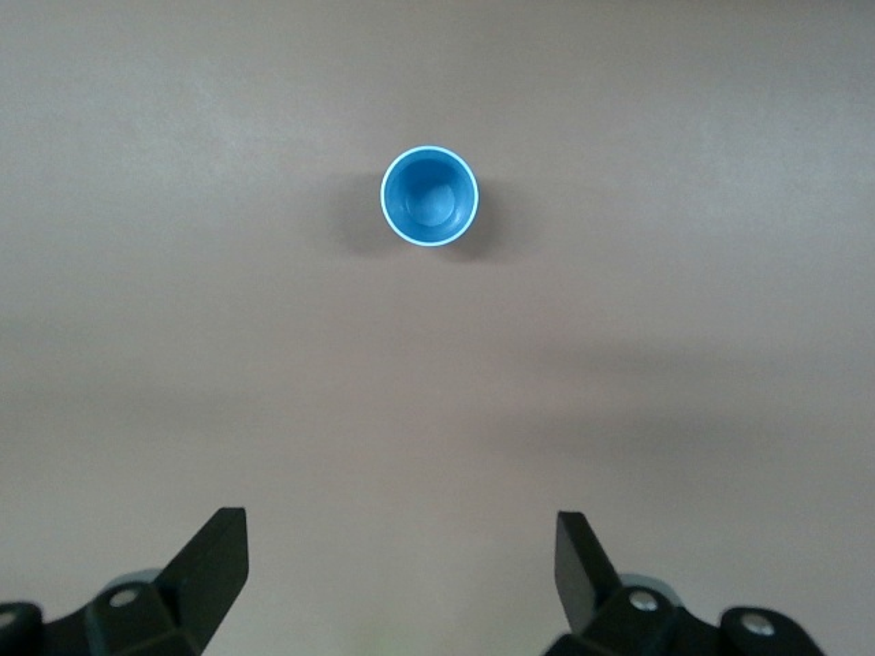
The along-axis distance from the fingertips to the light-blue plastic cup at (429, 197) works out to 37.6 centimetres.
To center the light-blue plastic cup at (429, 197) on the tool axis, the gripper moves 0.4 centimetres right and 14.8 centimetres up.
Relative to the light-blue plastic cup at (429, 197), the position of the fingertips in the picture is lower.
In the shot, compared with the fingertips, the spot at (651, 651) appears lower.
